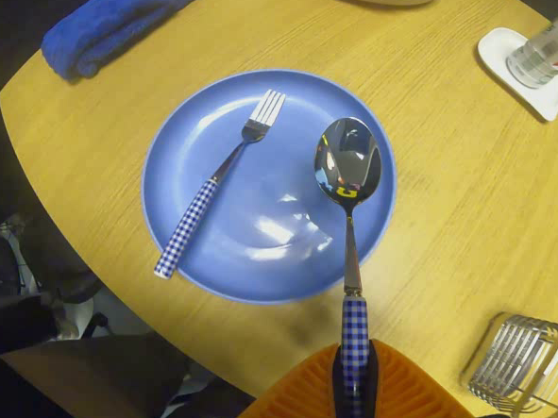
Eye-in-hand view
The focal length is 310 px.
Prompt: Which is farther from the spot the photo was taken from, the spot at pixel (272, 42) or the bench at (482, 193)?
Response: The spot at pixel (272, 42), by depth.

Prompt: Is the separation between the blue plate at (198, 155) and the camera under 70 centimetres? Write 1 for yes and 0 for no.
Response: 1

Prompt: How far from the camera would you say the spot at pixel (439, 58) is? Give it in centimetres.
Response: I'd estimate 28.9 centimetres.

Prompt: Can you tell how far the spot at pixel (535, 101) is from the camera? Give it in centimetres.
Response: Roughly 26.3 centimetres from the viewpoint.

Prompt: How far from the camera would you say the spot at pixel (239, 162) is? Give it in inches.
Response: The spot at pixel (239, 162) sits about 10.3 inches away.

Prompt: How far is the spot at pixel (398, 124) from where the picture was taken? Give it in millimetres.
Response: The camera is 273 millimetres from the spot at pixel (398, 124).

